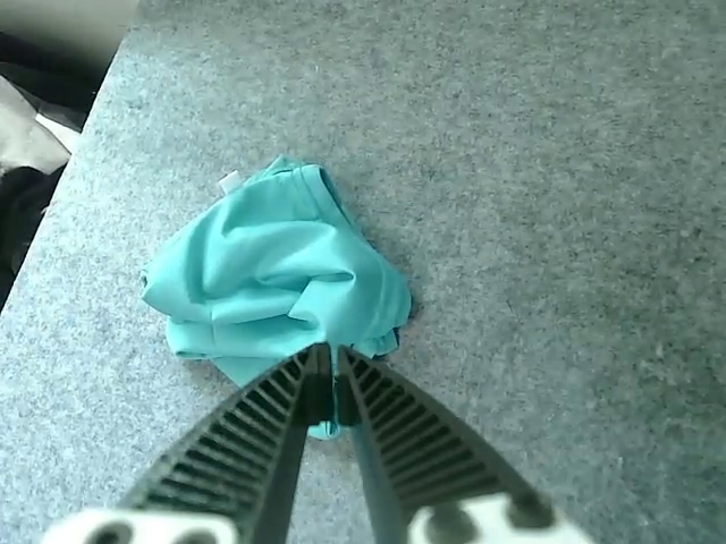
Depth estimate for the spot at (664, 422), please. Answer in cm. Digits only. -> 29.5
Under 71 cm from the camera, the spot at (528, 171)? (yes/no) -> yes
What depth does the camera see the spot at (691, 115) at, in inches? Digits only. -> 13.4
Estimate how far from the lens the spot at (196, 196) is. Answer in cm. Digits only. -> 40.8
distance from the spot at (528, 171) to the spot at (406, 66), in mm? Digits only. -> 130
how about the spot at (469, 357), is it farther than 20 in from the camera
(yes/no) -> no
